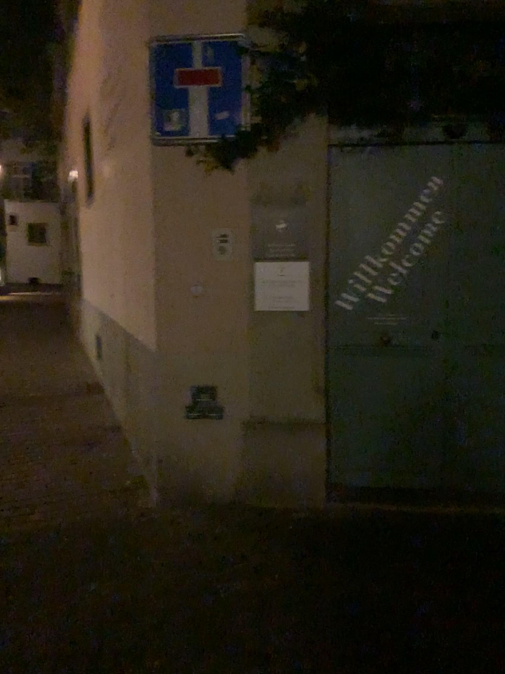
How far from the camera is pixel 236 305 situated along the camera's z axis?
126 inches

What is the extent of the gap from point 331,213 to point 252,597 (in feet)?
6.39

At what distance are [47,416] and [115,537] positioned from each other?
7.60 feet

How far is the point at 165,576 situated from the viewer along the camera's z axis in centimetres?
255

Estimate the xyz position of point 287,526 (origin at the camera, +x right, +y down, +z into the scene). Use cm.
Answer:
(19, 104, 295)

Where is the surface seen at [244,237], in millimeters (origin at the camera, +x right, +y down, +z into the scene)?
(-38, -517, 3117)

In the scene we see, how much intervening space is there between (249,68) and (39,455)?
3044mm

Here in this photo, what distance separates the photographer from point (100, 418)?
4.91m

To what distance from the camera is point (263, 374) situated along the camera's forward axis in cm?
324

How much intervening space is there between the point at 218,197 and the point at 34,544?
212 cm

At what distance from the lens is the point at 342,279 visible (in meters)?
3.11

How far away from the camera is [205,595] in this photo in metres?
2.40

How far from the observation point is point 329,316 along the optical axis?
315cm

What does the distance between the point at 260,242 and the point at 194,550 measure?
165cm

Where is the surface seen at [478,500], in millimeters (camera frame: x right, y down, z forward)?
(1307, 980, 3209)

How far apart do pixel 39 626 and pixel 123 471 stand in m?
1.59

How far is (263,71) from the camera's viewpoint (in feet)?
9.43

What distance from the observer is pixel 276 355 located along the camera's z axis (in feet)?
10.5
